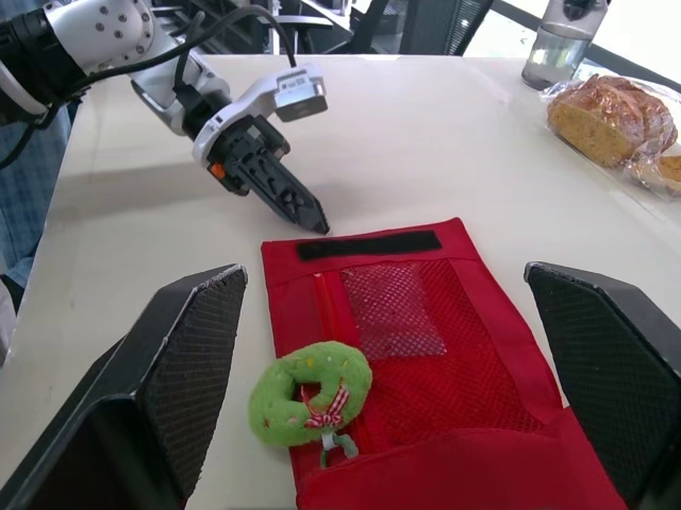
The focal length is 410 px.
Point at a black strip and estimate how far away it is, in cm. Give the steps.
Pixel: (424, 239)
Edge pixels: (298, 253), (437, 239)
Size in pixels = √((437 - 298)² + (253 - 239)²) = 140 px
Actual size ≈ 12.0 cm
Distance from the camera = focal length × actual size / size in pixels = 410 × 12.0 / 140 = 35.1 cm
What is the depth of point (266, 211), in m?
0.362
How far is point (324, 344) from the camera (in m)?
0.246
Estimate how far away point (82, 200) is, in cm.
34.8
